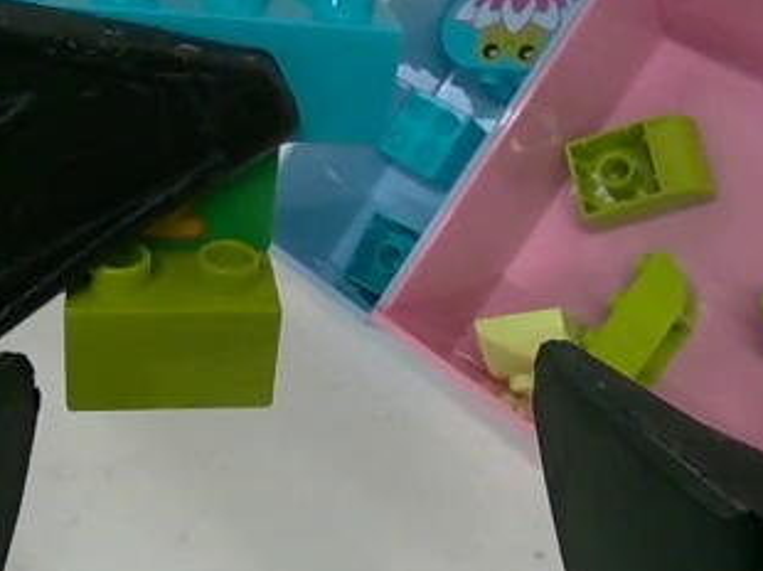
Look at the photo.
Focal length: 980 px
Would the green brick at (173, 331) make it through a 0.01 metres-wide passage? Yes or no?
No.
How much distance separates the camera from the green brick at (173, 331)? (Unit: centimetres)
Roughly 14.6 centimetres.
